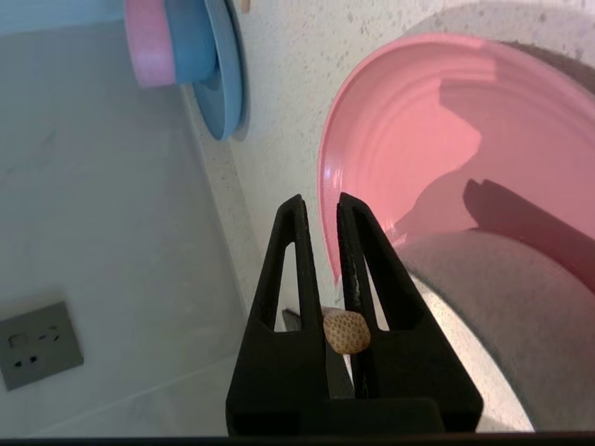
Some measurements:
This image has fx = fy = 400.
Need depth of the spot at <163, 351> from the camera. 53.4 centimeters
How far from the camera would you say the spot at <525, 241> is? 15.3 centimeters
Please compare the spot at <546, 143> and the spot at <370, 139> and say which is nearer to the camera. The spot at <546, 143>
